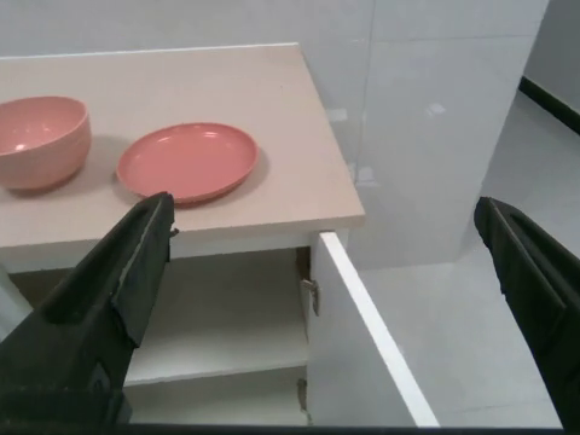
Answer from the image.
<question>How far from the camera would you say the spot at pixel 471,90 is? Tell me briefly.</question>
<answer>0.995 metres from the camera.</answer>
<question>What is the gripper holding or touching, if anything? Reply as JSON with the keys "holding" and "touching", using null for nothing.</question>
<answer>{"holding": null, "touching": null}</answer>
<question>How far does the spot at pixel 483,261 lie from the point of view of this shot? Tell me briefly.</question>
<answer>Around 1.345 metres.</answer>
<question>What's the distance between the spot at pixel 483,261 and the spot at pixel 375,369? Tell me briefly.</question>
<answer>About 1.146 metres.</answer>
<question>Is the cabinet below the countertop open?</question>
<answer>Yes, the cabinet is open and its shelf can be seen inside.</answer>
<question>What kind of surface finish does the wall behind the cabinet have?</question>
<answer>The wall has a smooth, glossy finish with thin seams like those between large tiles.</answer>
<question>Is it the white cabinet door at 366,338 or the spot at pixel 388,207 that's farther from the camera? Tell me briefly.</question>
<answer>The spot at pixel 388,207 is further away.</answer>
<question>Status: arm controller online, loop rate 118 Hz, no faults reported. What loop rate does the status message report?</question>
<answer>118 Hz</answer>
